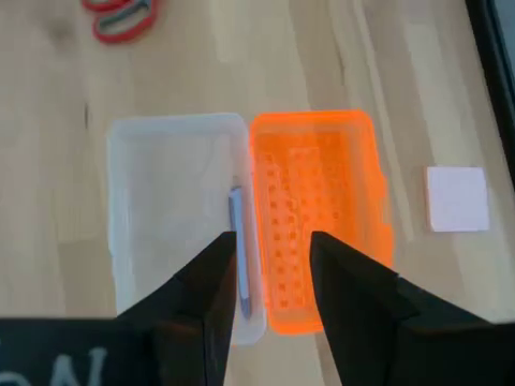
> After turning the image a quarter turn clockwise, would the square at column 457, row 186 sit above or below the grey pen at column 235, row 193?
Below.
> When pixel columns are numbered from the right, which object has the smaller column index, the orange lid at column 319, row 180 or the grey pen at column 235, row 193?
The orange lid.
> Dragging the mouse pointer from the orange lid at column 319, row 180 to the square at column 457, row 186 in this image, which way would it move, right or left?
Right.
